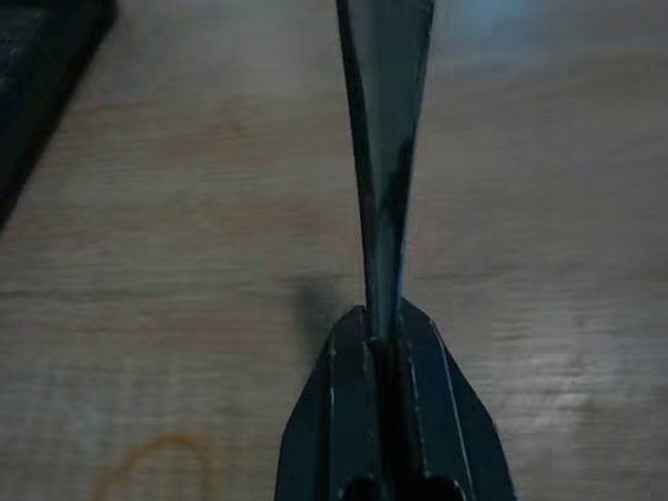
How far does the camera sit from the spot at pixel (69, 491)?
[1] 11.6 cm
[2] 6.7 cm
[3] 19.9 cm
1
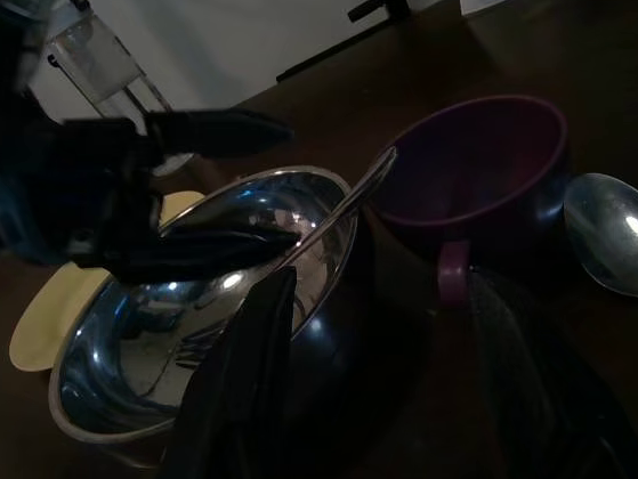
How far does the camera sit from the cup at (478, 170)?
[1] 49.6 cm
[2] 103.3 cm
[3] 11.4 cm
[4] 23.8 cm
4
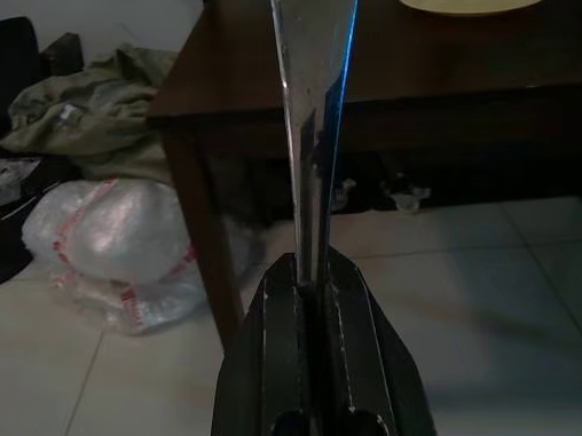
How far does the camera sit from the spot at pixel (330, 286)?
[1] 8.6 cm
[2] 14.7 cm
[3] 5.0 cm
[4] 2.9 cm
1
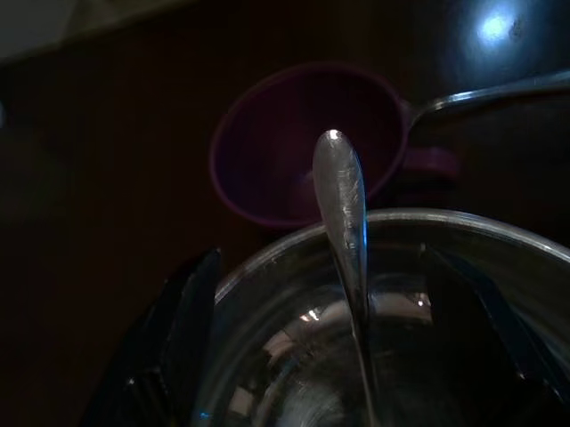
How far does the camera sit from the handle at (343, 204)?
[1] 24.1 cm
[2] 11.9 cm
2
